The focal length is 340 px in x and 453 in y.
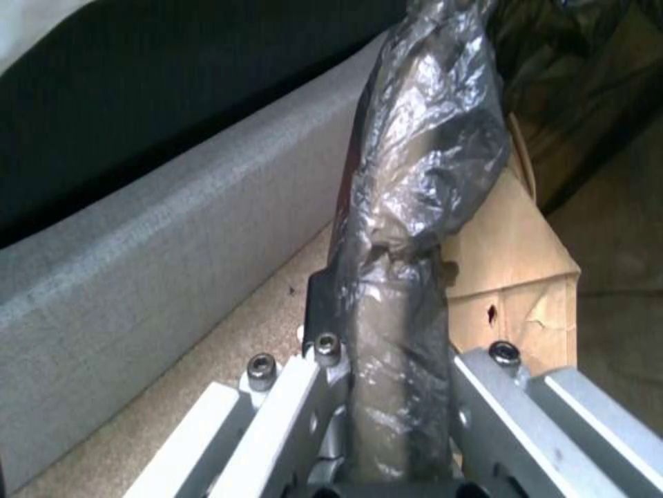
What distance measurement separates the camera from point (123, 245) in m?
0.273

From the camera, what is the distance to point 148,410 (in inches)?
14.30

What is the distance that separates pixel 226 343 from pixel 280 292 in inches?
3.36

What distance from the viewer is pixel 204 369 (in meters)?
0.395

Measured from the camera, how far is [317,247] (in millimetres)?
508

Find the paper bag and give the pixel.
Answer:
[512, 277]

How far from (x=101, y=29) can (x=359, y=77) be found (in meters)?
0.294

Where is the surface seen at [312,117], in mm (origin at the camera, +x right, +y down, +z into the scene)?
(-23, -114, 384)

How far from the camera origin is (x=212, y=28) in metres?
0.281

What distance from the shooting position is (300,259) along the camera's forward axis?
49.1 cm

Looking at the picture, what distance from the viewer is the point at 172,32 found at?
0.257 m

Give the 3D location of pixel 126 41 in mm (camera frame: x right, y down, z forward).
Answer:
(-146, -111, 238)

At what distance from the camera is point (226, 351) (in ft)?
1.345
